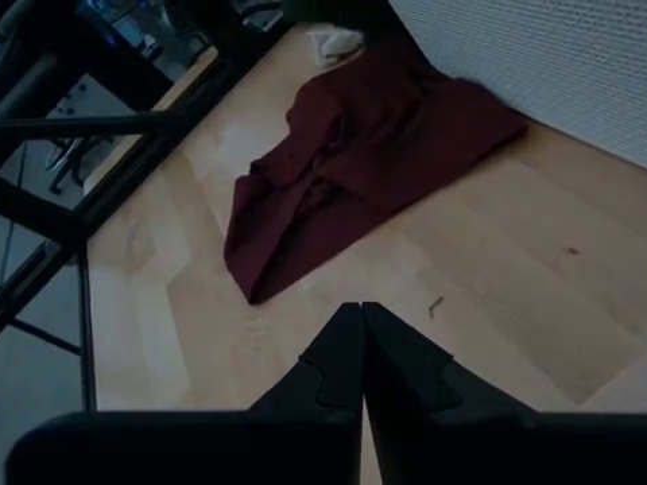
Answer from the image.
Prompt: depth from camera for pixel (146, 160)
[inches] Digits only.
Response: 24.3

Prompt: depth from camera for pixel (549, 85)
[inches] Digits only.
Response: 9.8

Prompt: From where this photo was taken, how far away is pixel (386, 295) (inches)? Digits only.
Response: 11.8

